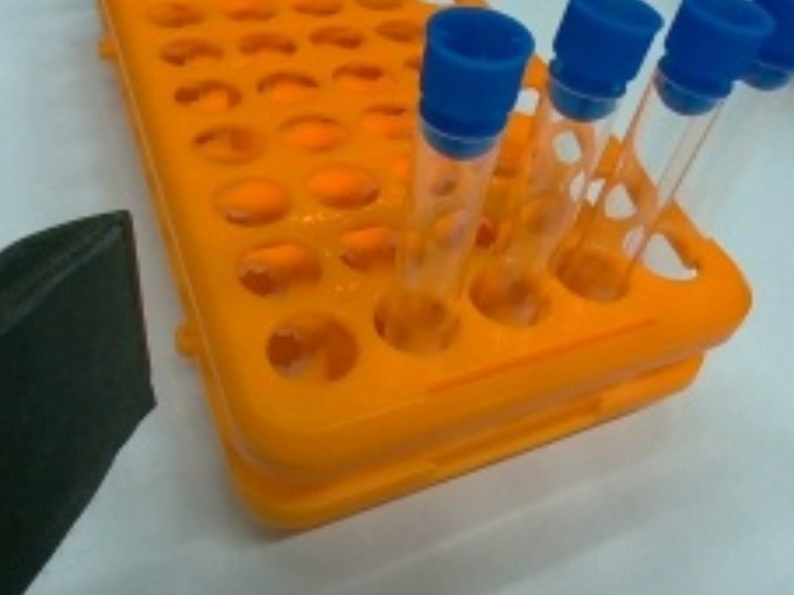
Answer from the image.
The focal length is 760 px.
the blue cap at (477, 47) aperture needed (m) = 0.015
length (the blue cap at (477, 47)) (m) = 0.022
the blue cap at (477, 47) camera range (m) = 0.115
